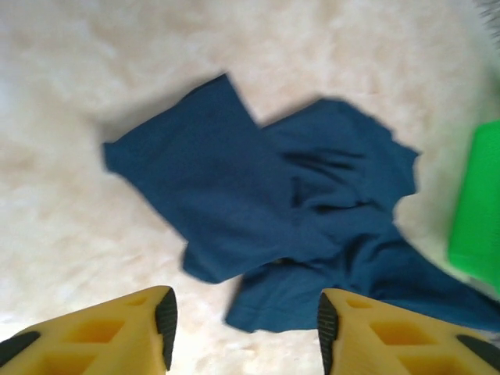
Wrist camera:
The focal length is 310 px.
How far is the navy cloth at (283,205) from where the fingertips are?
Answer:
Around 0.211 meters, I'd say.
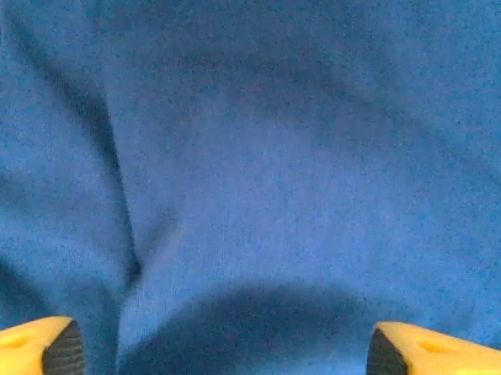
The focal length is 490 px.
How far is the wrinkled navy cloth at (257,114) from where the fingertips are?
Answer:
Around 0.073 meters, I'd say.
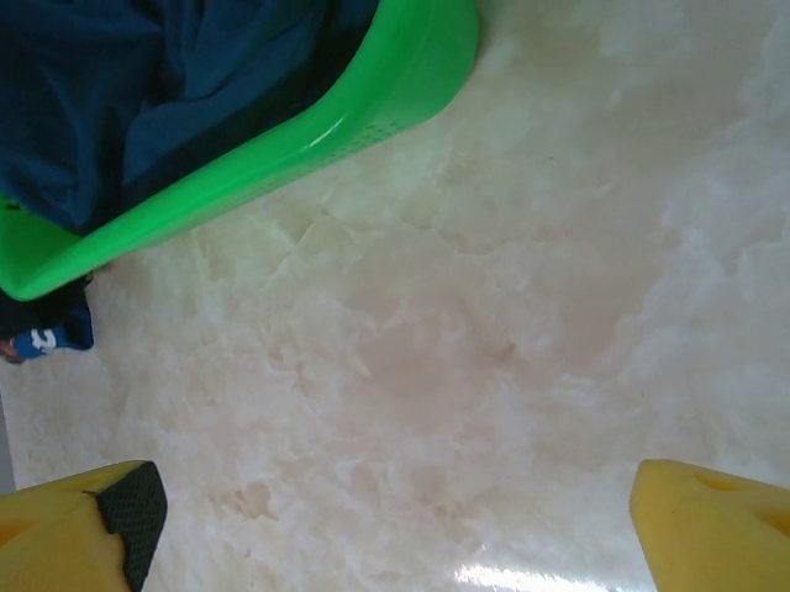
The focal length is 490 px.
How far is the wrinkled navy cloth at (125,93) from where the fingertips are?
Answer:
Around 0.338 meters, I'd say.
